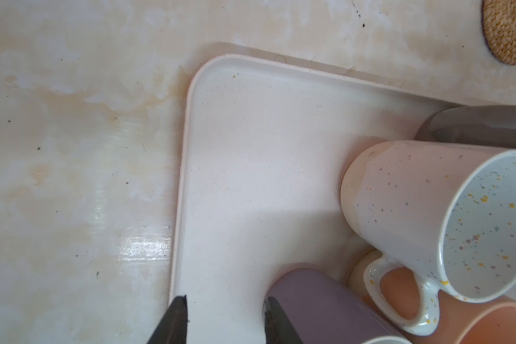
| the tray seen at (241, 180) offset from the gripper tips along pointing direction (cm) | 11.5 |
| left/right shift for the tray seen at (241, 180) (cm; positive means right) | +1.6 |
